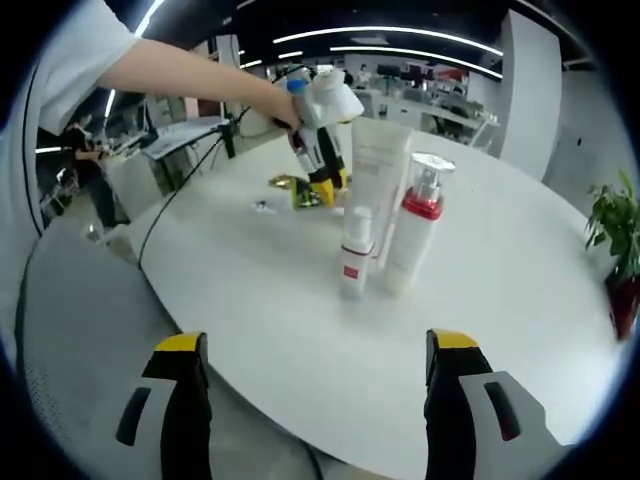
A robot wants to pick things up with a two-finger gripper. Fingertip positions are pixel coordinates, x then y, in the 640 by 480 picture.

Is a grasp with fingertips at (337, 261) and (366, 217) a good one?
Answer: No

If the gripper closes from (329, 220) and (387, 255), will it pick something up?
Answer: Yes

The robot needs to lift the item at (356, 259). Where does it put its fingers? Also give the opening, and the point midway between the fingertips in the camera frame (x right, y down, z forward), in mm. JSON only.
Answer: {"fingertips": [[325, 224], [391, 251]], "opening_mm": 71, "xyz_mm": [38, -4, 196]}

